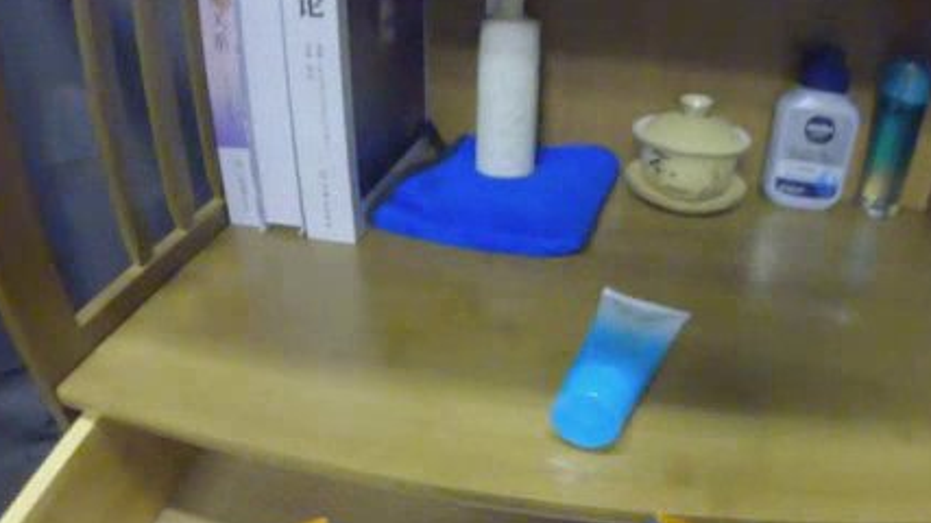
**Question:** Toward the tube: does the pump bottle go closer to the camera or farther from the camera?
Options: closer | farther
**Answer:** closer

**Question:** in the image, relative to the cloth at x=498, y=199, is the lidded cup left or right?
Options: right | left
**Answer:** right

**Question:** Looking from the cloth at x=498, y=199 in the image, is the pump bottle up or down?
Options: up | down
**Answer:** up

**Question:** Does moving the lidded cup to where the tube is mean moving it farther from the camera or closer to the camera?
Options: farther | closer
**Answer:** closer

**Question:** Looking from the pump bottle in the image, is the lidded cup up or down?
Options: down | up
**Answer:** down

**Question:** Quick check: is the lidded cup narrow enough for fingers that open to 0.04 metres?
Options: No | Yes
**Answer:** No

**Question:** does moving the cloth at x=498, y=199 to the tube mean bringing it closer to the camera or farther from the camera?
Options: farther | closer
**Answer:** closer

